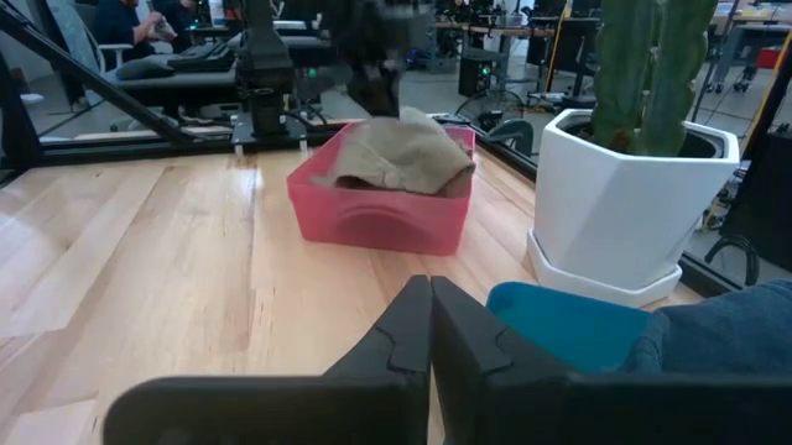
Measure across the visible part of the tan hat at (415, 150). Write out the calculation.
Real size ≈ 13.3 cm
Edge pixels: (344, 144), (468, 155)
Size in the image = sqrt((468 - 344)^2 + (155 - 144)^2) = 124 px
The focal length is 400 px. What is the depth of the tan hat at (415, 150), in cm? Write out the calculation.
Depth = focal length * real size / size in the image = 400 * 13.3 / 124 = 42.9 cm
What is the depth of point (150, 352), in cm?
28.9
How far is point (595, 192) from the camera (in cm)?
29.4
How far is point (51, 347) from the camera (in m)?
0.295
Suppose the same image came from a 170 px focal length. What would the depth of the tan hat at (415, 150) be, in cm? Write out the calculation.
Depth = focal length * real size / size in the image = 170 * 13.3 / 124 = 18.2 cm
